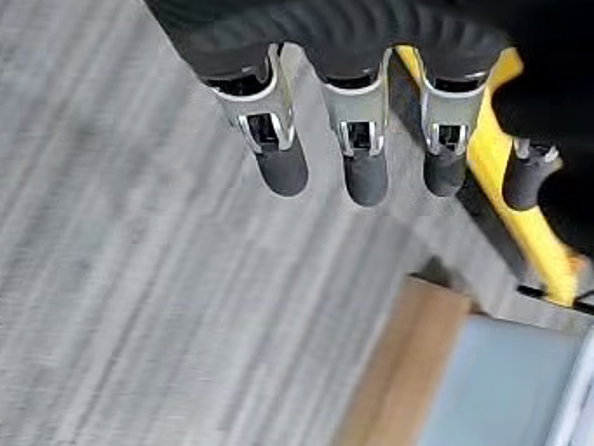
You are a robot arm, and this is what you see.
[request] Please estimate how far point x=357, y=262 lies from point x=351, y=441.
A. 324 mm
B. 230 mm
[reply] A
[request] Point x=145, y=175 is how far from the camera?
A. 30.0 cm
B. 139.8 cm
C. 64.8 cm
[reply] C
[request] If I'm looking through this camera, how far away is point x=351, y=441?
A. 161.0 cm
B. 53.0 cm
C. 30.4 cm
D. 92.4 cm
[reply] D
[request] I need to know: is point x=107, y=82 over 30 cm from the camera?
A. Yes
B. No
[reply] A
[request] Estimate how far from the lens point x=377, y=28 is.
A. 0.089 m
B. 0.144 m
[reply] A
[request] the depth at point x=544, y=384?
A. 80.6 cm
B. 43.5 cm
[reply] A
